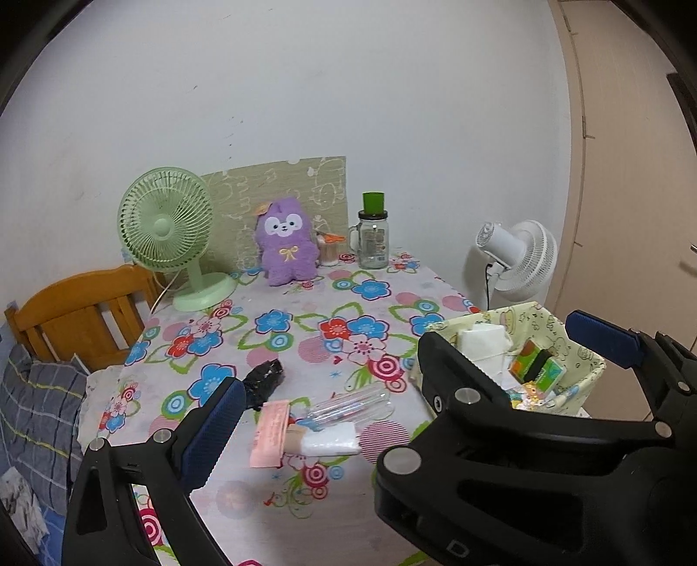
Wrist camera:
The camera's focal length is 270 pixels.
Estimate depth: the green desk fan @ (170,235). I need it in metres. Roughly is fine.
I'd say 0.41 metres.
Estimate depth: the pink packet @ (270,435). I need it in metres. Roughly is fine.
I'd say 0.27 metres.
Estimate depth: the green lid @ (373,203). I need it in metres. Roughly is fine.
I'd say 0.60 metres.
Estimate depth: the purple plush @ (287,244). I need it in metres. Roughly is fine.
I'd say 0.60 metres.
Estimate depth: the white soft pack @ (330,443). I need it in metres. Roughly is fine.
I'd say 0.26 metres.
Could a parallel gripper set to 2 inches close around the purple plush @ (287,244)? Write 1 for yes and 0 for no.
0
